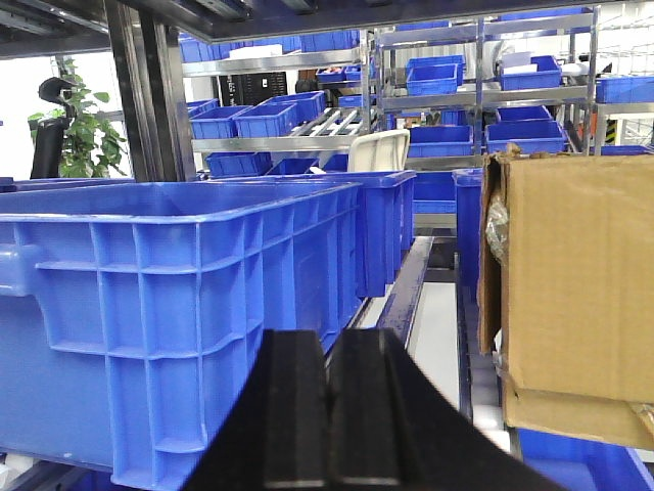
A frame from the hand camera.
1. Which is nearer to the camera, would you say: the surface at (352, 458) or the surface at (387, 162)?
The surface at (352, 458) and the surface at (387, 162) differ in depth, and the closer of them is the surface at (352, 458).
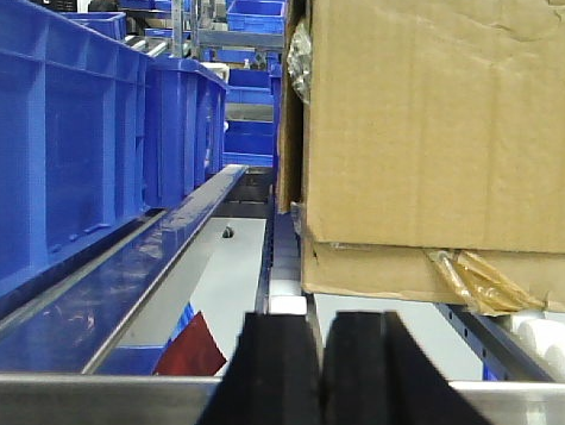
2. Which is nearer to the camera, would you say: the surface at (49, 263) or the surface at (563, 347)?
The surface at (49, 263) and the surface at (563, 347) differ in depth, and the closer of them is the surface at (563, 347).
